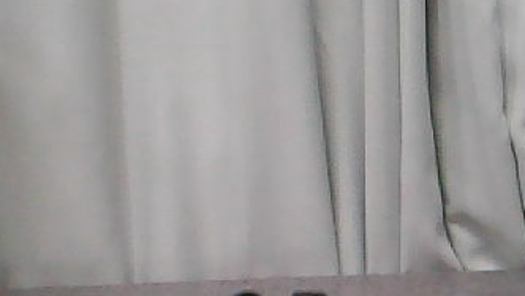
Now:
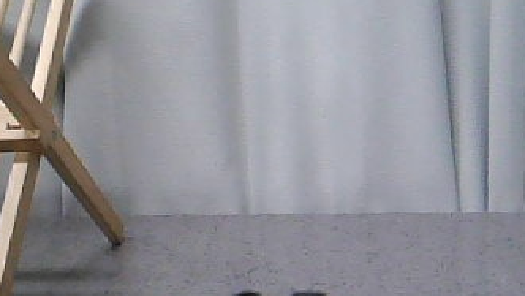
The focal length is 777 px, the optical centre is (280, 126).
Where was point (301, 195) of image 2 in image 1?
[186, 263]
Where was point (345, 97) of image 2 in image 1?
[228, 166]
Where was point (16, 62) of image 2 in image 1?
out of view
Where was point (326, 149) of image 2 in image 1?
[210, 217]
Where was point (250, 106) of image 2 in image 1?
[134, 175]
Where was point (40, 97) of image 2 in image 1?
out of view
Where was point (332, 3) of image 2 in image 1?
[215, 75]
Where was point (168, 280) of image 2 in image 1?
out of view
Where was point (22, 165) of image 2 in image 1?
out of view
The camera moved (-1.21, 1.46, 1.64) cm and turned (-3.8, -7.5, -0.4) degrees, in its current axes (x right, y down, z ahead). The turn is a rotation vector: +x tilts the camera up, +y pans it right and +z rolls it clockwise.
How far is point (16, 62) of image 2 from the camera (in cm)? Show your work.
Same point in image 1: out of view, so can't triangulate
Estimated depth ≈ 56.7 cm
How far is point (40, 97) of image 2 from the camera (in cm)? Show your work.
Same point in image 1: out of view, so can't triangulate
Estimated depth ≈ 52.1 cm
